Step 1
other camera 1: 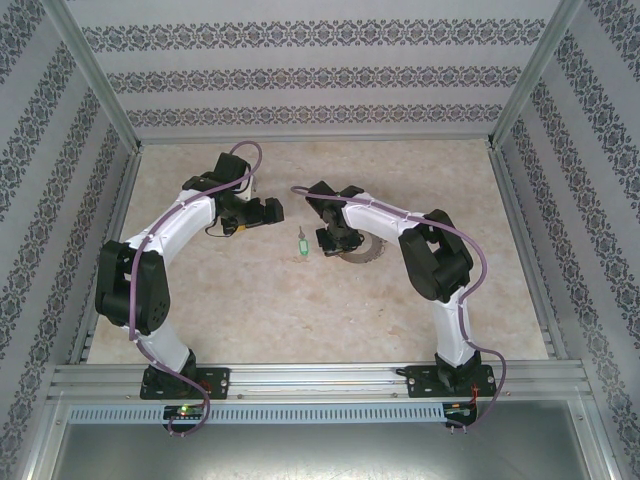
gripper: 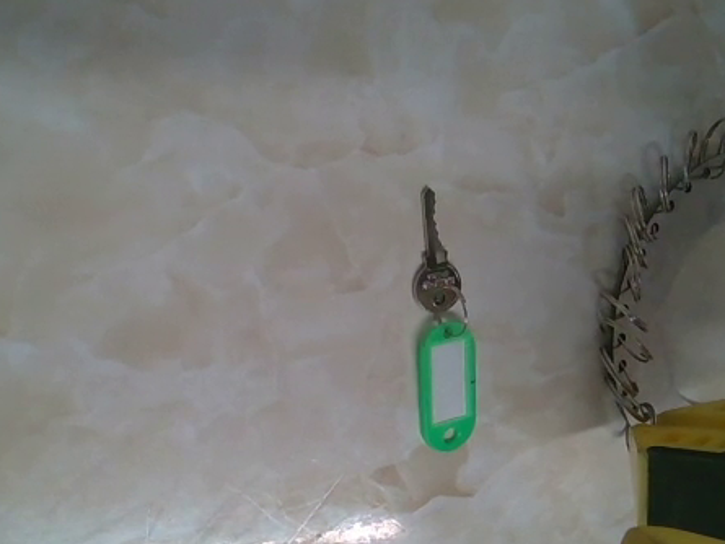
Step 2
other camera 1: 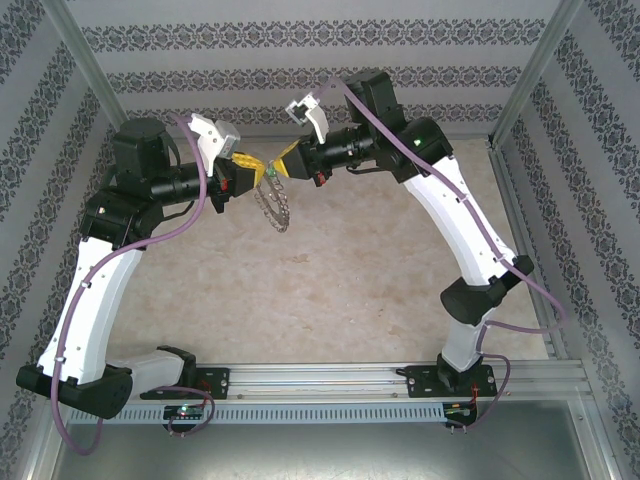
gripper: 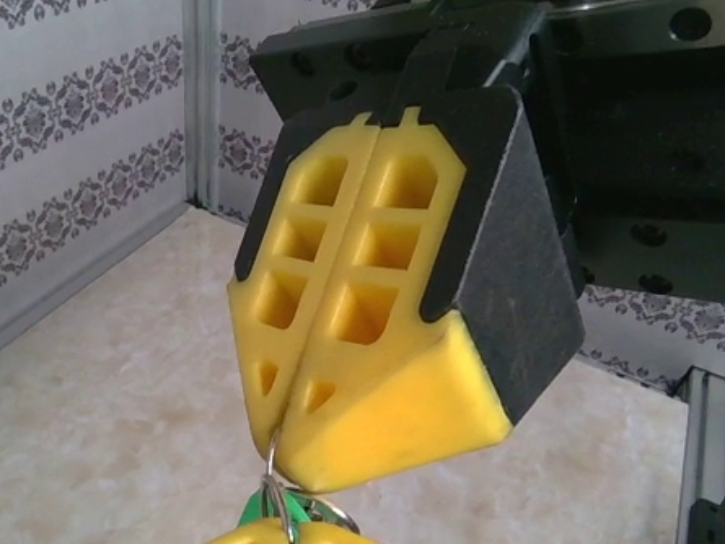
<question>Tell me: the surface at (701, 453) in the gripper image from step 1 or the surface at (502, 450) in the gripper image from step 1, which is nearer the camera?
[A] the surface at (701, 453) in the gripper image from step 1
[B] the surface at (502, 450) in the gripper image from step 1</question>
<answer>[A] the surface at (701, 453) in the gripper image from step 1</answer>
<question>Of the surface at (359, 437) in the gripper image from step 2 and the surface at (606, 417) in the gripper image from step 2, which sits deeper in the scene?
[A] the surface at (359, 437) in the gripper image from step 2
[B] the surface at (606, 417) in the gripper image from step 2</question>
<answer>[B] the surface at (606, 417) in the gripper image from step 2</answer>
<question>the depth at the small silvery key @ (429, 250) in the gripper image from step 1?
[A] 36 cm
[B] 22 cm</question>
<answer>[B] 22 cm</answer>
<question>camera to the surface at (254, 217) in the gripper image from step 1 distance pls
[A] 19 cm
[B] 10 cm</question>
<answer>[A] 19 cm</answer>
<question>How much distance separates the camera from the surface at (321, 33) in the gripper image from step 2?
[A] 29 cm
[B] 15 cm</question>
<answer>[B] 15 cm</answer>
